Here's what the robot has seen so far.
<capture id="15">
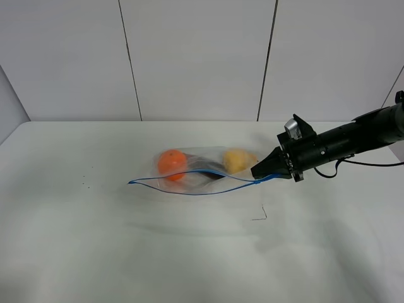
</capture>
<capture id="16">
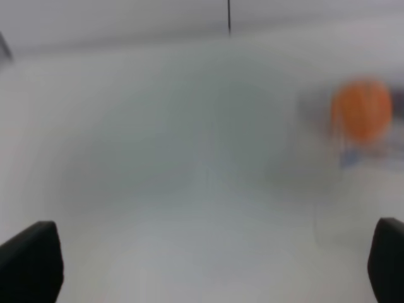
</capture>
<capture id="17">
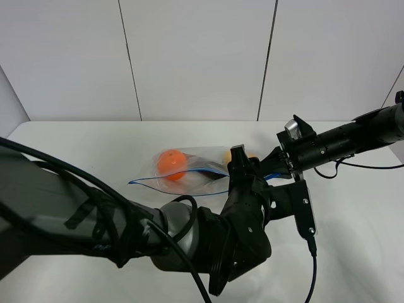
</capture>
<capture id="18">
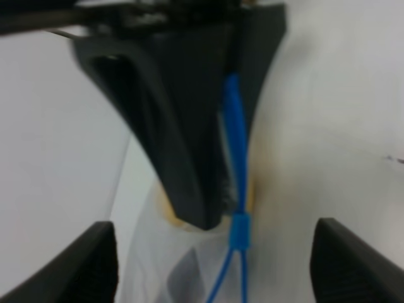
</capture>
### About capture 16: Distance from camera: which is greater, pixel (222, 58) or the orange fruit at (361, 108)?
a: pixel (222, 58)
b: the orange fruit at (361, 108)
a

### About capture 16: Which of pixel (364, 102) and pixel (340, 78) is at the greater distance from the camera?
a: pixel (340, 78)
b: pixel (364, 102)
a

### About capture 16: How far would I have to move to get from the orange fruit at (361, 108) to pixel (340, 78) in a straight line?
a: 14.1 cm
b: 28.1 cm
a

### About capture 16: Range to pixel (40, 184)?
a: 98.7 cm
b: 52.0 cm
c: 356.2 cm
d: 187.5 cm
b

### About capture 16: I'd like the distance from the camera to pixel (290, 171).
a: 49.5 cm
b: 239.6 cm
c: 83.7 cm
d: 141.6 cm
a

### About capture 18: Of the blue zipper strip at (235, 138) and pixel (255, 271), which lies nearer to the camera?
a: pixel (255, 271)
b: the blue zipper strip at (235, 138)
b

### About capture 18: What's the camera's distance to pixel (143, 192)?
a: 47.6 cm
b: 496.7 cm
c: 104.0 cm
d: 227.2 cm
a

